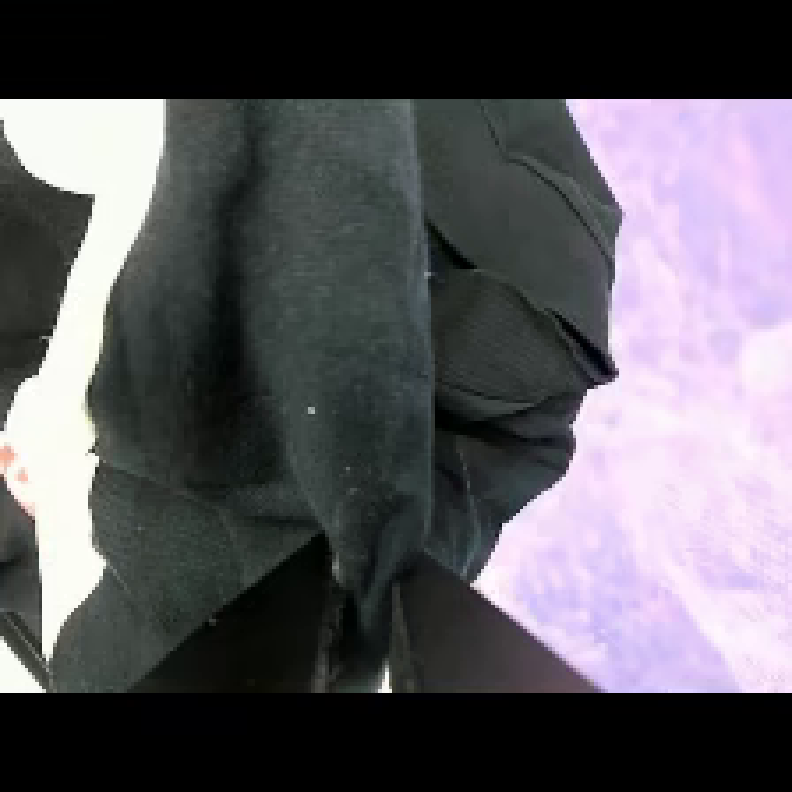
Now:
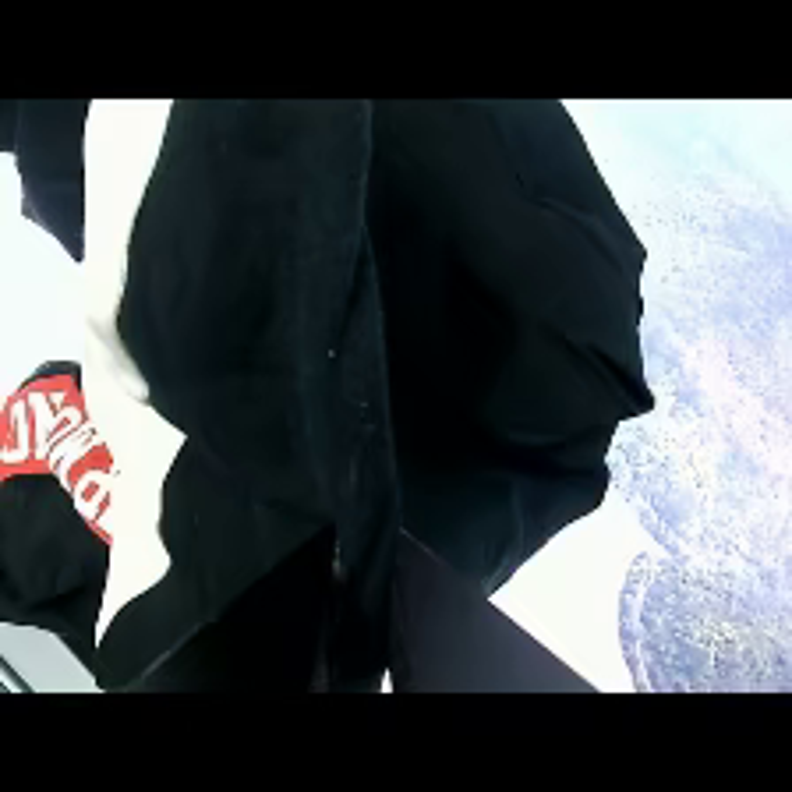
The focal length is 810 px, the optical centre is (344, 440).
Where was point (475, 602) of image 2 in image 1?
on the gripper
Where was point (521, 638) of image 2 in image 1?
on the gripper
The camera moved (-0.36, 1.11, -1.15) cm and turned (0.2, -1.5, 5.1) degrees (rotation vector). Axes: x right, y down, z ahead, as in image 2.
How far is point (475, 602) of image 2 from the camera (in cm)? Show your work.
In image 1: it moves with the camera, so can't triangulate
Estimated depth ≈ 15.0 cm
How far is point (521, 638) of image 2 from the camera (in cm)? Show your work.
In image 1: it moves with the camera, so can't triangulate
Estimated depth ≈ 13.6 cm
